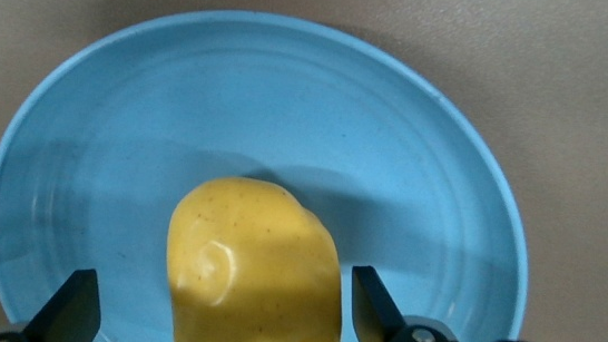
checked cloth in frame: no
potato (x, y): x=253, y=281
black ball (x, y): not in the image
